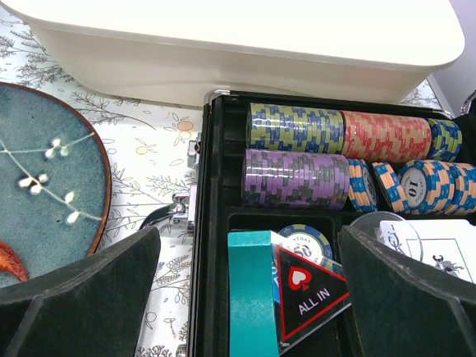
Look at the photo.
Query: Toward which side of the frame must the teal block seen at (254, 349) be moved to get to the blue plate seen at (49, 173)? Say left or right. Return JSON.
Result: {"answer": "left"}
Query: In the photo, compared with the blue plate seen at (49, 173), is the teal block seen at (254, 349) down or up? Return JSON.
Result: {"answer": "down"}
